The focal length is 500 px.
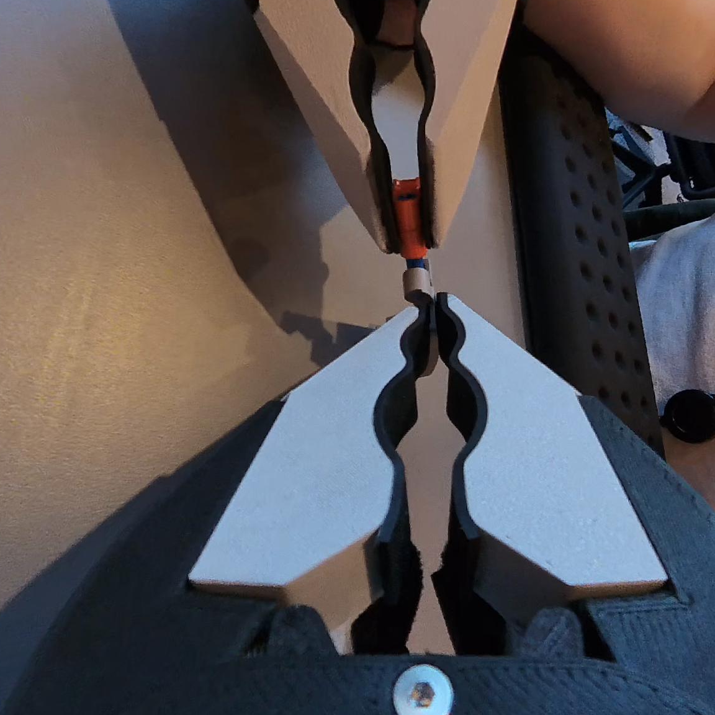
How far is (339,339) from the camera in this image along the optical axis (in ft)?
0.557

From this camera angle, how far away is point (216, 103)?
6.41 inches

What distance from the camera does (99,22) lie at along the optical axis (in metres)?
0.148

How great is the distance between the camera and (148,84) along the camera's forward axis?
152 millimetres

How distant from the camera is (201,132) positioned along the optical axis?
0.518 ft

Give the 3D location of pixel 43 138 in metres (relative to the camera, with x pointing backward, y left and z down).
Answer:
(-0.134, 0.072, -0.053)

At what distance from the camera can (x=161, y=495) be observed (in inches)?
5.14

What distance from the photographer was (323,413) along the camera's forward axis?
95 millimetres

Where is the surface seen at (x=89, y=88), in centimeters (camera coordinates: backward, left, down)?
(-14.3, 6.6, -7.1)

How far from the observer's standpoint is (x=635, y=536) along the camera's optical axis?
0.064 meters

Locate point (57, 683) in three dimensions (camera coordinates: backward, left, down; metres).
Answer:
(-0.062, 0.031, 0.036)

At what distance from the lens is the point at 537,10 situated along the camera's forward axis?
0.829ft
